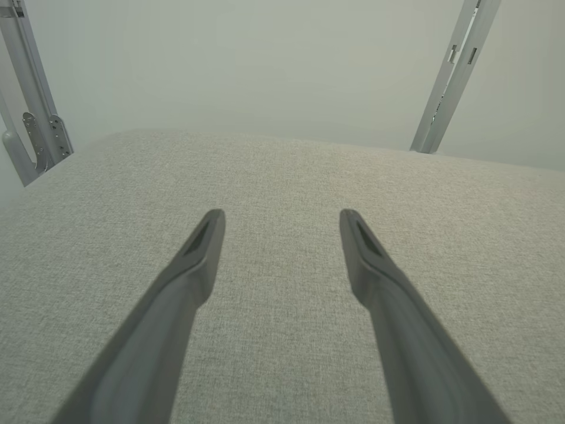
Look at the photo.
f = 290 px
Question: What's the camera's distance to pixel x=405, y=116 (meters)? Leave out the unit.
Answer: 0.725

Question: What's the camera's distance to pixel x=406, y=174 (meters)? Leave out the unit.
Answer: 0.372

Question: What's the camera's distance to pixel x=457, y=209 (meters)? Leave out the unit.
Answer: 0.313

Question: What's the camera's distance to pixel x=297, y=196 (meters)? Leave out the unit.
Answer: 0.304

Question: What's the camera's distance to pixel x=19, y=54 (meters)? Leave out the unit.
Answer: 0.625

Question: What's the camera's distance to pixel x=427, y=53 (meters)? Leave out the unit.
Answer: 0.636

